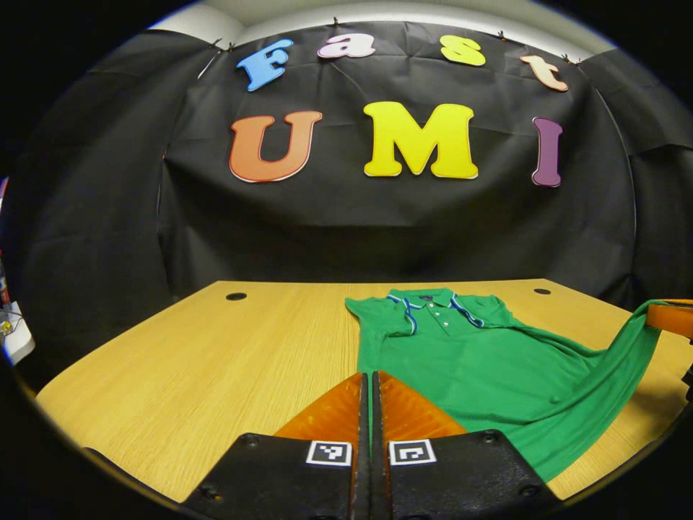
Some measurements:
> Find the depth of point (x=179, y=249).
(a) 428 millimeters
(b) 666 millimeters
(b) 666 millimeters
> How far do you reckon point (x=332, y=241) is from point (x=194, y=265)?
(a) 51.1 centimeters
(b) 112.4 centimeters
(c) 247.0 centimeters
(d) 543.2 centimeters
(a) 51.1 centimeters
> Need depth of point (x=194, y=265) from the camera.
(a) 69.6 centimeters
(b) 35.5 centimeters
(a) 69.6 centimeters
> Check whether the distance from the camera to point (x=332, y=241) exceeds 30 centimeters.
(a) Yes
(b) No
(a) Yes
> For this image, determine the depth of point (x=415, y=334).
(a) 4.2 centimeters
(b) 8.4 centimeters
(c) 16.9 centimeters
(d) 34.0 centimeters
(d) 34.0 centimeters
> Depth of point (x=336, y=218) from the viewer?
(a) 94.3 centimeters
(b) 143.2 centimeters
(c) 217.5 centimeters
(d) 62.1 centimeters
(d) 62.1 centimeters
